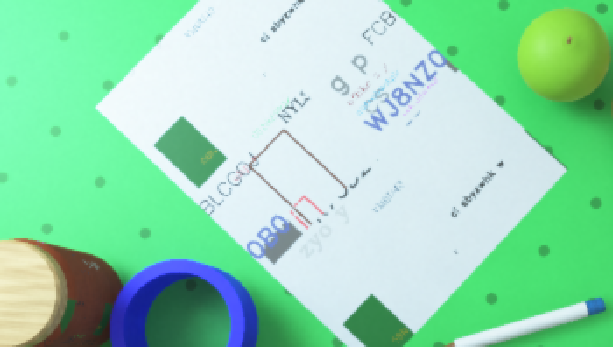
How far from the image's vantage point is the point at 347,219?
730mm

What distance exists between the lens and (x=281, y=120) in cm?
75.1

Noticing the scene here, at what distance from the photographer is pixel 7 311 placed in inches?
24.95

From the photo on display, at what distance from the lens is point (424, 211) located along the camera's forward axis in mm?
722

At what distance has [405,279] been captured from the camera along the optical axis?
2.346 feet

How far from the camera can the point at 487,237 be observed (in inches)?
27.98
